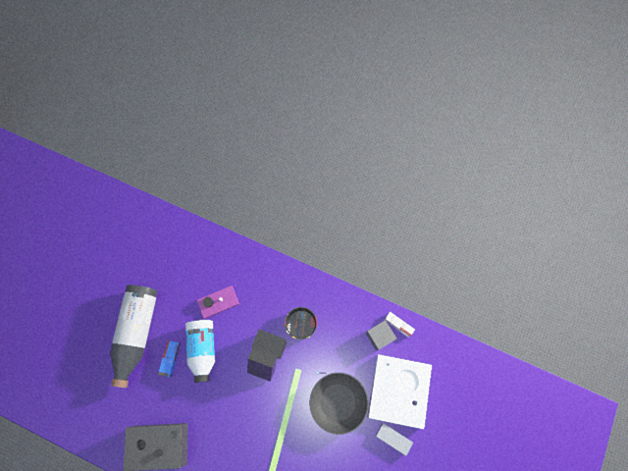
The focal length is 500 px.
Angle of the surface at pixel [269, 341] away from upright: 90 degrees
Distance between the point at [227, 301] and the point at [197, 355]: 0.13 m
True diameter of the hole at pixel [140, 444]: 0.02 m
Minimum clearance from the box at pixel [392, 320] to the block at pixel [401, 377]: 0.05 m
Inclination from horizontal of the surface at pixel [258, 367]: 69 degrees
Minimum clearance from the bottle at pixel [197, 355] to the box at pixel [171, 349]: 0.02 m
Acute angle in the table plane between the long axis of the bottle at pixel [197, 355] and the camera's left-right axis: 84 degrees
